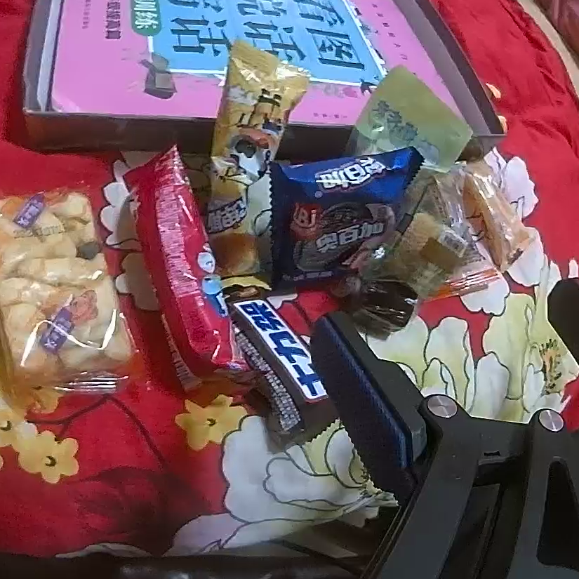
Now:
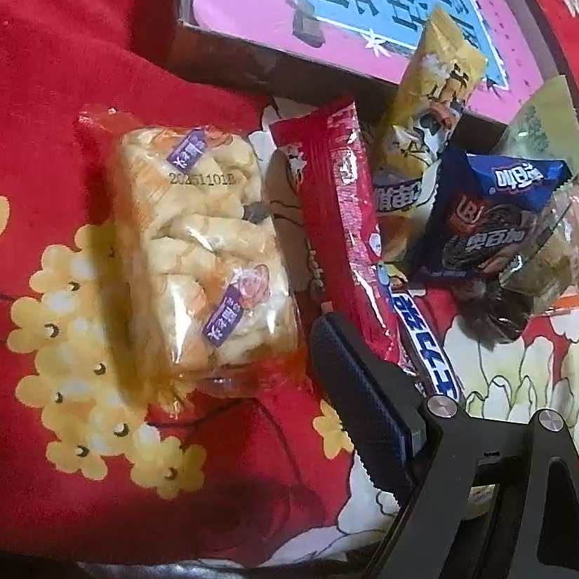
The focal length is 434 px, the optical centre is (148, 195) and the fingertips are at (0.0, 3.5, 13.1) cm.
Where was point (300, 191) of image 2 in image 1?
[137, 228]
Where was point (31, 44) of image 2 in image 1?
out of view
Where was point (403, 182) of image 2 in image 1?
[226, 203]
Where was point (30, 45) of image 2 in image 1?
out of view
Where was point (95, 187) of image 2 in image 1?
out of view
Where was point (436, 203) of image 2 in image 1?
[274, 215]
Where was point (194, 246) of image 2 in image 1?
[33, 282]
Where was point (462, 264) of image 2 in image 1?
[324, 265]
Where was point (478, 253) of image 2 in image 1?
[335, 251]
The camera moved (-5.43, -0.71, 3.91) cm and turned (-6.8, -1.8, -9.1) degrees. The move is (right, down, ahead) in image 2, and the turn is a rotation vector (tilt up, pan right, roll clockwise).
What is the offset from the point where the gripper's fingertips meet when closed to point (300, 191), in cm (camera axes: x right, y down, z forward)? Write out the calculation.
Match in image 1: (137, 228)
Lens distortion: small
Without the rotation = (137, 228) rotated by (6.8, 1.8, 9.1) degrees = (150, 176)
Parallax in x = 150 − 300 = -150 px
Pixels from centre = 150 − 148 = 2 px
Depth = (focal length × move right − pixels from centre × move ahead) / parallax = (434 × (-5.43) − 2 × 3.91) / (-150) = (-2356.62 − 7.82) / (-150) = -2364.44 / (-150) = 15.8 cm
Right of the camera ≈ 5.8 cm
Down from the camera ≈ -0.1 cm
Offset = (right, down, depth) − fingertips = (5.8, -0.1, 15.8) − (0.0, 3.5, 13.1) = (5.8, -3.6, 2.7) cm
Between the fingers? no
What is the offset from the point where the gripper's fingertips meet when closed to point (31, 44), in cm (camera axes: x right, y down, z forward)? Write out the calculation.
Match in image 1: out of view, so can't triangulate
Depth by eye ≈ 15.4 cm
Right of the camera ≈ -4.4 cm
Down from the camera ≈ -5.7 cm
Offset = (right, down, depth) − fingertips = (-4.4, -5.7, 15.4) − (0.0, 3.5, 13.1) = (-4.4, -9.2, 2.3) cm
Between the fingers? no
